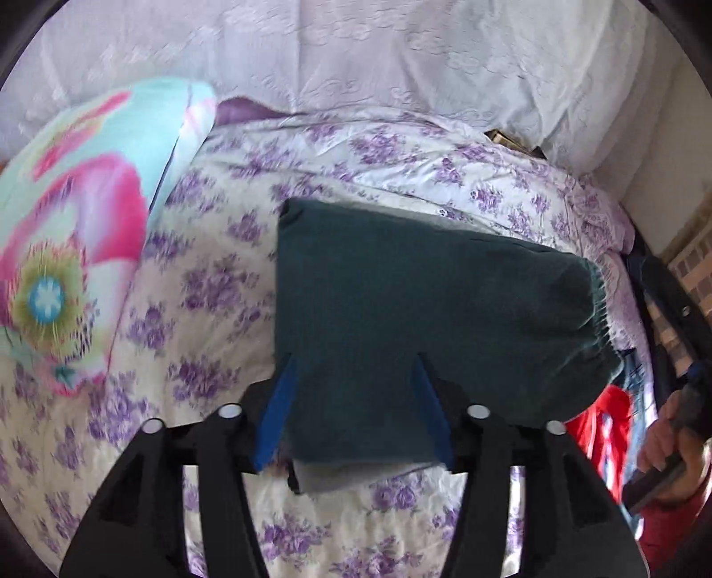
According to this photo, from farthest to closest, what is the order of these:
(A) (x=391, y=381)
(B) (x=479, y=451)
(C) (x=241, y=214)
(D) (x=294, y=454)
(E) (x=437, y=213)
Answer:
(E) (x=437, y=213)
(C) (x=241, y=214)
(A) (x=391, y=381)
(D) (x=294, y=454)
(B) (x=479, y=451)

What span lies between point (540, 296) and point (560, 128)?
0.443m

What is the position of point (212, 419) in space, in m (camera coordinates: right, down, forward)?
(-0.042, 0.038, 0.067)

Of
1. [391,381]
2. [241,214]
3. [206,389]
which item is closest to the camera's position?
[391,381]

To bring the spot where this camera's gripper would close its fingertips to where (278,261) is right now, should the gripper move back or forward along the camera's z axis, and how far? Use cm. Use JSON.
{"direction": "forward", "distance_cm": 4.7}

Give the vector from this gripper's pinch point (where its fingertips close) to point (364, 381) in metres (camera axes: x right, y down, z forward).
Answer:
(0.006, 0.017, 0.021)

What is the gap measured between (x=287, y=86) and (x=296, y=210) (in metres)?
0.311

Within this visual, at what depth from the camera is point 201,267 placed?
254 mm

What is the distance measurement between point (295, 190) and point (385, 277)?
0.723ft

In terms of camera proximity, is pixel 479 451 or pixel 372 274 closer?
pixel 479 451

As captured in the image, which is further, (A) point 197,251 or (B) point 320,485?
(A) point 197,251

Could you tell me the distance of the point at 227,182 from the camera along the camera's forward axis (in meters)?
0.313

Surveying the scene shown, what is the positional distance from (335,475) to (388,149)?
0.384 metres

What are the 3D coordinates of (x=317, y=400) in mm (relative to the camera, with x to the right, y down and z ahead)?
(-20, 61, 144)

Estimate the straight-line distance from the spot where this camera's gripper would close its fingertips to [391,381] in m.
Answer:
0.035

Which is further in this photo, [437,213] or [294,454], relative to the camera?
[437,213]

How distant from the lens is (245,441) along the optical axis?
6.4 cm

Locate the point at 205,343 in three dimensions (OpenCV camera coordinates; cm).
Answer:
(-13.3, 4.6, 21.6)

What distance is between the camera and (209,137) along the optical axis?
34.5 centimetres

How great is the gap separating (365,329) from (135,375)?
8.03 inches

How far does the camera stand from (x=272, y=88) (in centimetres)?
33.1

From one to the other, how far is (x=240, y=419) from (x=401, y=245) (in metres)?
0.145

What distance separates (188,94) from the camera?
0.254 m

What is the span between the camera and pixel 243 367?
0.217 metres

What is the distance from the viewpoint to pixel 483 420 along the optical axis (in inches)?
2.68

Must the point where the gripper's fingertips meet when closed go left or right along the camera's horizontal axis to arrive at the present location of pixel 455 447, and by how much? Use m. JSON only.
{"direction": "right", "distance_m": 0.028}

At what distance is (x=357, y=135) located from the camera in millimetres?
349
